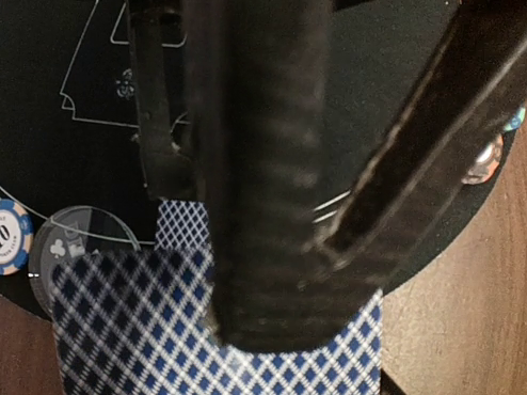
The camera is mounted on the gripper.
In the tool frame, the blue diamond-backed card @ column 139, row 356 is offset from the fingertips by 1.8 cm left, 3.5 cm up and 2.5 cm back.
